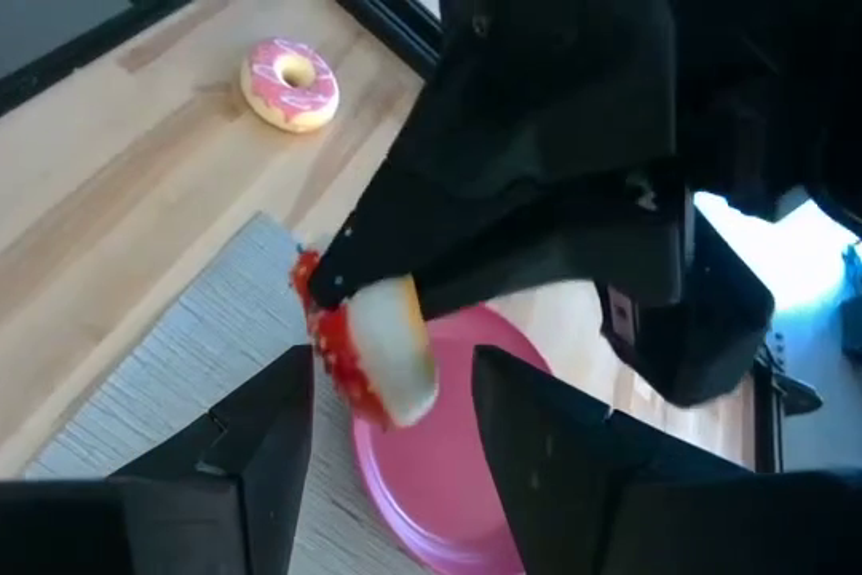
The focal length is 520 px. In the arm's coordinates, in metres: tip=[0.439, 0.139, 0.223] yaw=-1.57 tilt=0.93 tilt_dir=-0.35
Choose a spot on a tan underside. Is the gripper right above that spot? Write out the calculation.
Tan underside: pixel (377, 342)
Spot straight below the gripper: (405, 375)
Offset right in the image ≈ -0.011 m
Offset up in the image ≈ 0.002 m
Image right, in the arm's axes = (cos(yaw), sin(yaw)) = (cos(-1.57), sin(-1.57)) = (0.001, -1.000)
Image up, in the arm's axes = (-sin(yaw), cos(yaw)) = (1.000, 0.001)
Move = offset right × image right + offset up × image up = -0.011 × (0.001, -1.000) + 0.002 × (1.000, 0.001) = (0.002, 0.011) m
Goal = tip + move = (0.439, 0.139) + (0.002, 0.011) = (0.441, 0.150) m
Distance to move = √(0.002² + 0.011²) = 0.011 m
Lined up (within 0.02 m)? 0.011 < 0.02, so yes
